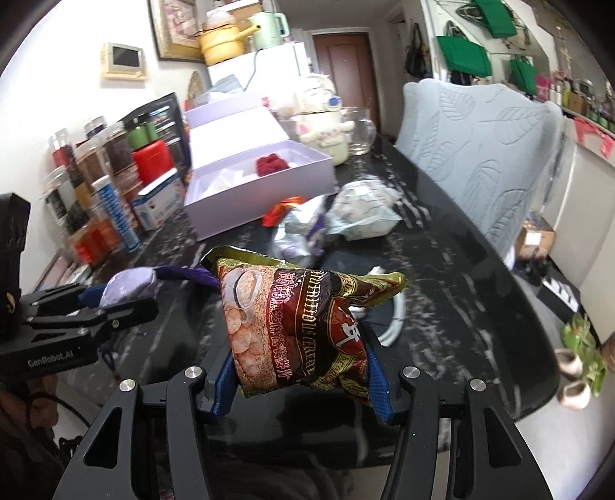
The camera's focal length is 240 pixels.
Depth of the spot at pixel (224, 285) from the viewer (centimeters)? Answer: Around 10.1 centimeters
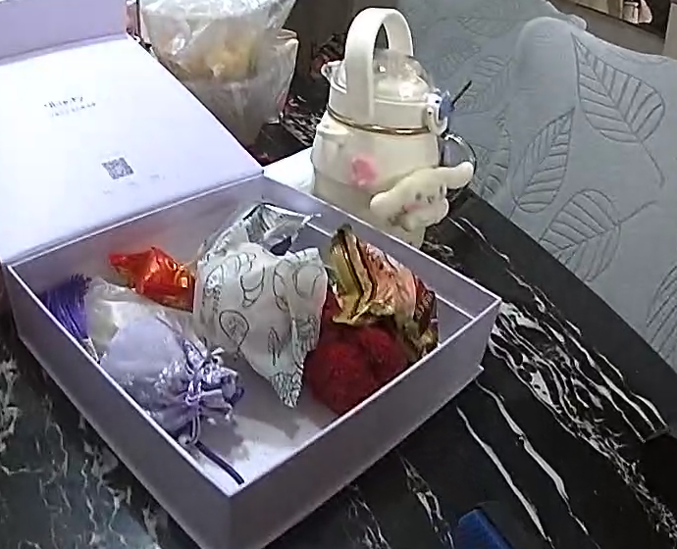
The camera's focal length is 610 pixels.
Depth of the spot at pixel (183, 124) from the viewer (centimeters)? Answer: Around 47.2 centimeters
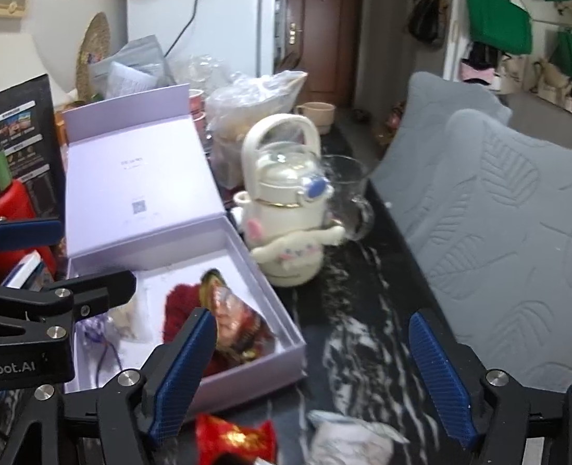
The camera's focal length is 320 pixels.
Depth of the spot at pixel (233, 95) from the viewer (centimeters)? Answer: Around 49.0 centimeters
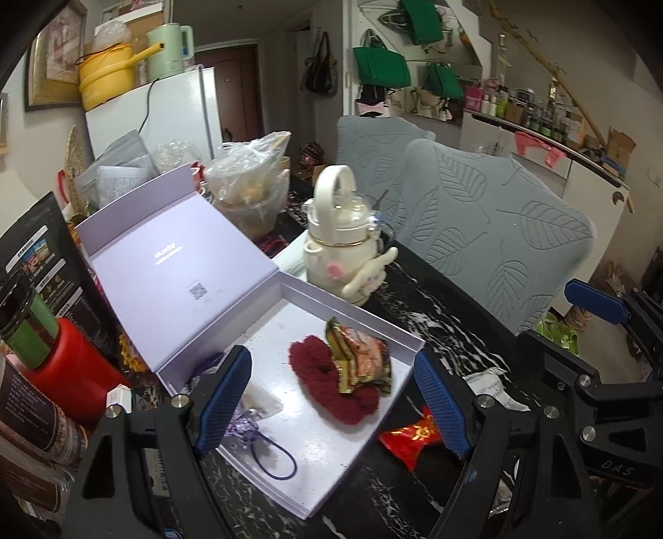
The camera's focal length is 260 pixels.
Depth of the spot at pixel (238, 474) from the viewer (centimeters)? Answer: Around 19.9 centimeters
